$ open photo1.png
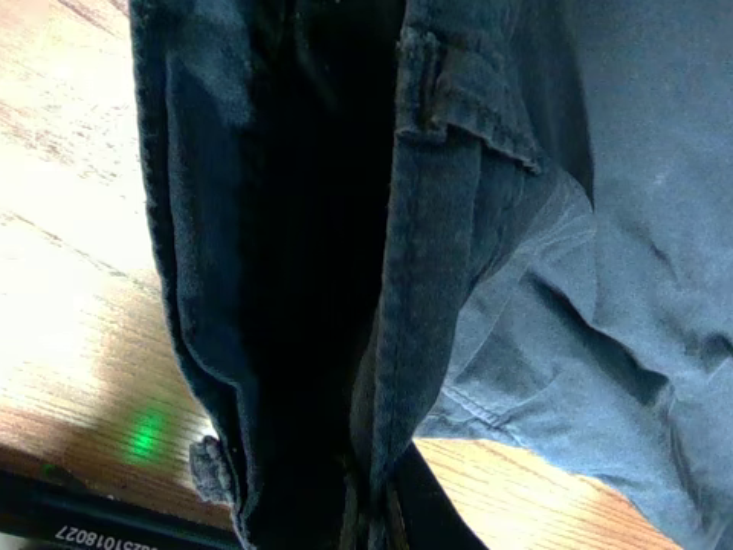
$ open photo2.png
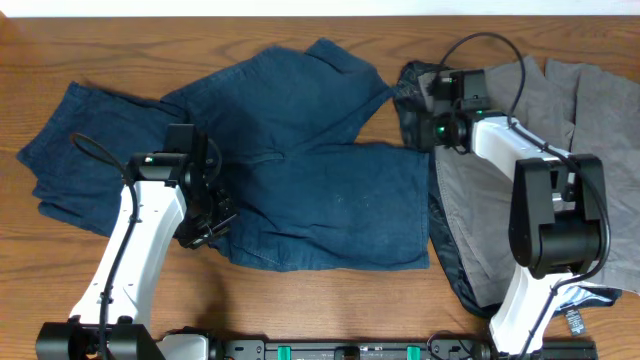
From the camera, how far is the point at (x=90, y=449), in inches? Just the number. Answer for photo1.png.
9.0
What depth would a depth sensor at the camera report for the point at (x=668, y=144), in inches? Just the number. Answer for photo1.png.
6.6
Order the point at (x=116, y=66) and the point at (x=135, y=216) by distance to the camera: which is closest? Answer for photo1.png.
point at (x=116, y=66)
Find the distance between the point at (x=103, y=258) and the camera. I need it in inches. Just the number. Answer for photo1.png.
7.0
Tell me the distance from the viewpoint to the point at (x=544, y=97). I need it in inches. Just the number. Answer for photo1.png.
6.2
